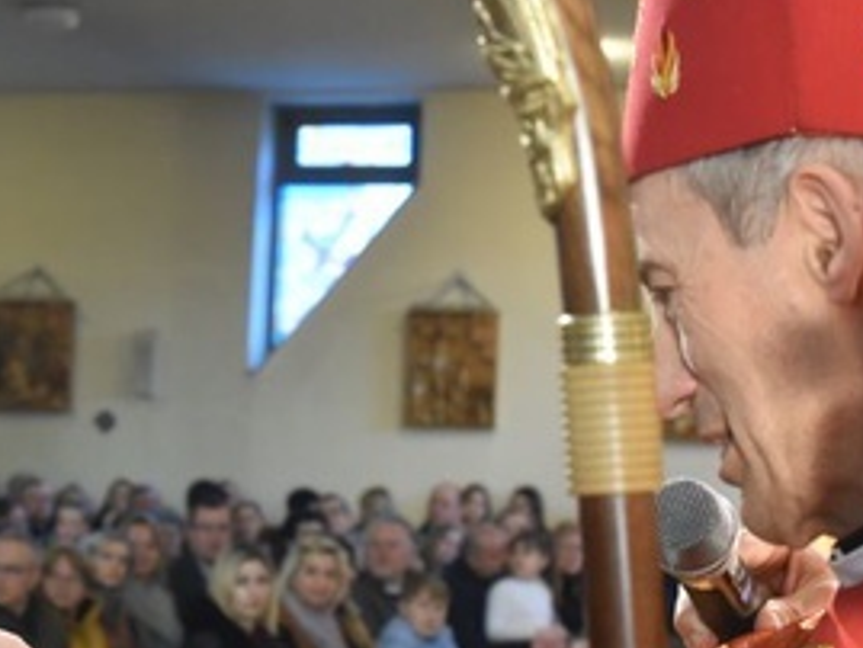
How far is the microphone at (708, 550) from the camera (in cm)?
205.5
